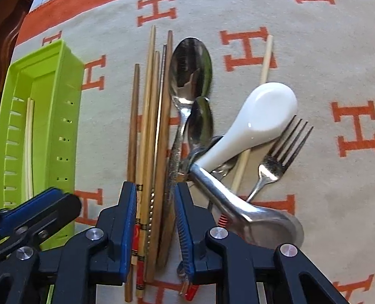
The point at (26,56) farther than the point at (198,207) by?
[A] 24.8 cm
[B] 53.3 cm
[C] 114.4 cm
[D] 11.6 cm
[D]
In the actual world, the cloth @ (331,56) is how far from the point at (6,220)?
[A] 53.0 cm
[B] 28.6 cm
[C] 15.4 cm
[B]
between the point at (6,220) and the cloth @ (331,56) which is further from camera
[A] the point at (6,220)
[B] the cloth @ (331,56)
[B]
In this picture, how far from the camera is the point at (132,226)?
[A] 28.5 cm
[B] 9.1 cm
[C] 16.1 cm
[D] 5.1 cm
[B]
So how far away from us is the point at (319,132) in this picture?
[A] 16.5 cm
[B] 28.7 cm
[A]
